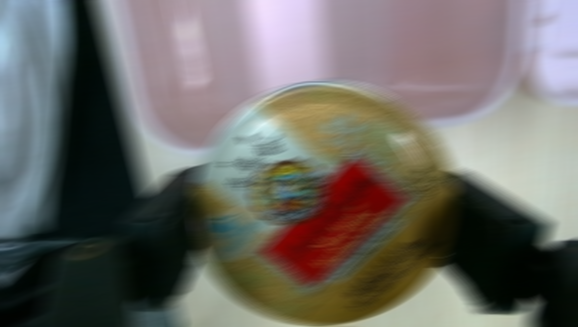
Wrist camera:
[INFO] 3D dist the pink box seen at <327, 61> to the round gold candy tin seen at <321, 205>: 194 mm
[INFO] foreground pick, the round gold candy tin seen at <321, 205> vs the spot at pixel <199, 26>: the round gold candy tin seen at <321, 205>
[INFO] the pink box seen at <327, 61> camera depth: 239 mm
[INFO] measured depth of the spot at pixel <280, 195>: 69 mm
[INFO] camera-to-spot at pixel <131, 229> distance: 61 mm
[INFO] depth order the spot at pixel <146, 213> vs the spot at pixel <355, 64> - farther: the spot at pixel <355, 64>
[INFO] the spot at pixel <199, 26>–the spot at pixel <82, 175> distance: 212 mm
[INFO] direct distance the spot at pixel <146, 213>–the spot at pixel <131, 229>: 5 mm
